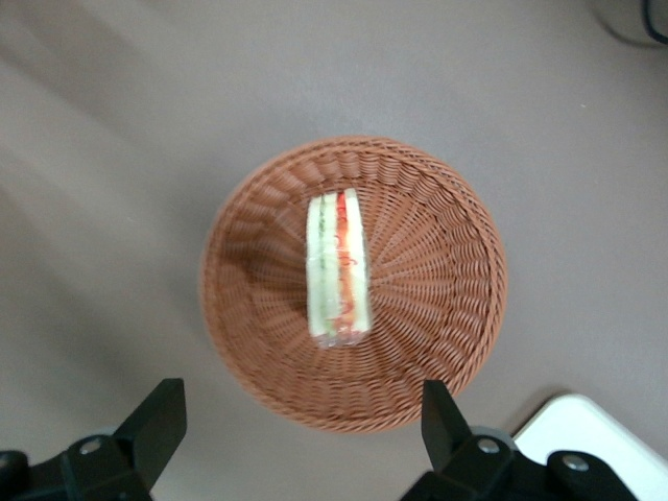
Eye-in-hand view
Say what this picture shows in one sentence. It shows a wrapped sandwich with green and red filling lying in a round wicker basket, seen from above with black gripper fingers at the bottom edge.
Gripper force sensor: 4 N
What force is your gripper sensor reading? 4 N
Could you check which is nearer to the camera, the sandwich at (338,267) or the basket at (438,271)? sandwich
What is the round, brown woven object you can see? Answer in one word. Basket
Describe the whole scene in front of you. A round, brown woven basket sits on a plain grey surface with a plastic-wrapped sandwich inside it. My two black gripper fingers reach in from the bottom of the view. Part of a white object shows at the lower right, and a bit of something dark is at the upper right corner.
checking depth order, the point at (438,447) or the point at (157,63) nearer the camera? point at (438,447)
